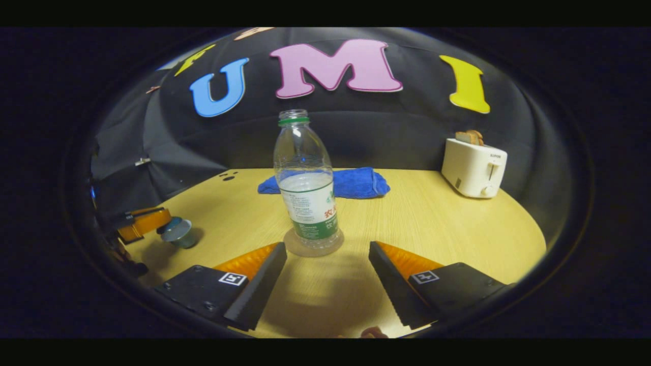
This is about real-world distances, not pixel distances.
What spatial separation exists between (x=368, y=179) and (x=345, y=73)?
340mm

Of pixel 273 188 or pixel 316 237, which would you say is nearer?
pixel 316 237

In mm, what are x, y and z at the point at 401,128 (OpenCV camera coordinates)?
(223, -197, 418)

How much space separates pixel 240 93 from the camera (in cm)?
39.6

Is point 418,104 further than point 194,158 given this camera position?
No

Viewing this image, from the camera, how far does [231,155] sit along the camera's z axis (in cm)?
59.4

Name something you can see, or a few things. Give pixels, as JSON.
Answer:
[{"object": "white toaster", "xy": [474, 168]}, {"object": "small teacup", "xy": [179, 235]}, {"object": "clear water bottle", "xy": [308, 193]}, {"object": "folded blue towel", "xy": [336, 183]}, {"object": "round coaster", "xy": [300, 248]}]

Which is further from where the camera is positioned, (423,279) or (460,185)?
(460,185)

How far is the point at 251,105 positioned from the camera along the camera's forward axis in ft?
1.407

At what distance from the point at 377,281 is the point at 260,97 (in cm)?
58.1

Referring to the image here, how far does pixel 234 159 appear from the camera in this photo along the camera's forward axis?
0.605 meters

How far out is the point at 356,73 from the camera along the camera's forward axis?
0.327 metres

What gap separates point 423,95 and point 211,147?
0.832 meters

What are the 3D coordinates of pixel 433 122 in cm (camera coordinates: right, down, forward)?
(31.8, -21.8, 36.9)

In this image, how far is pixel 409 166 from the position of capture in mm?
505

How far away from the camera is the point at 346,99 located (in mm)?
392

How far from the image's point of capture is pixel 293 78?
36.2 cm

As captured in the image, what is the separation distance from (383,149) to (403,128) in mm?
102
